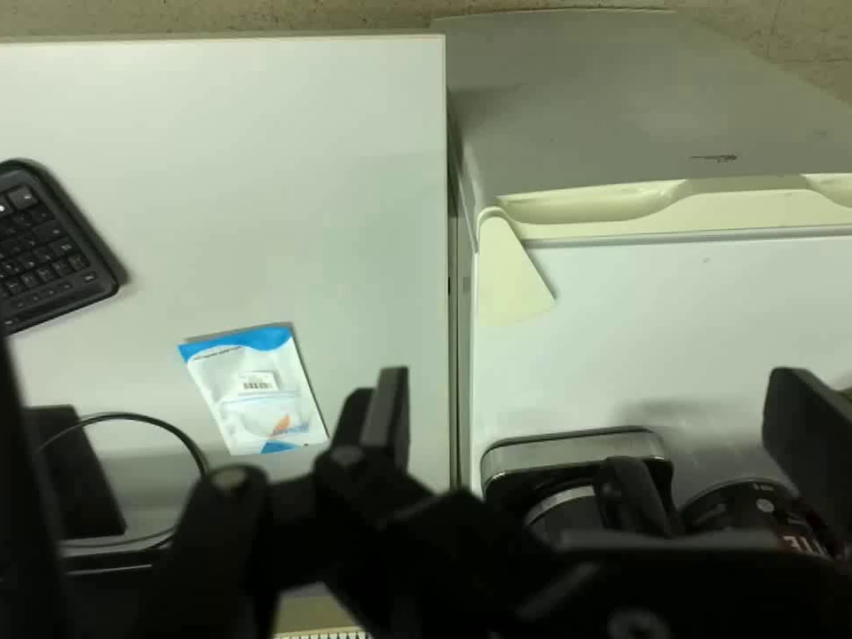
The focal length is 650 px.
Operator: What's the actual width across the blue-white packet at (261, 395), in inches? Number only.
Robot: 5.5
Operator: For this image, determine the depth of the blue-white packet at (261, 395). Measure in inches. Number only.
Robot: 33.7
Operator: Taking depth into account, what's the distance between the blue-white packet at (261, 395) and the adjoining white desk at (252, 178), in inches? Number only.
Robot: 12.0
